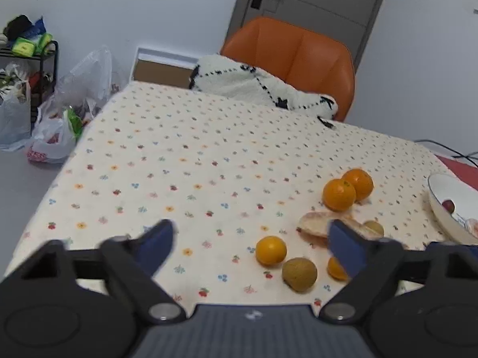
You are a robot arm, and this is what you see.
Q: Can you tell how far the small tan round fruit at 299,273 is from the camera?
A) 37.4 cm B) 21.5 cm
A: B
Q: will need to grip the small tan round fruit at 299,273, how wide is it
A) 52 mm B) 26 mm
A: B
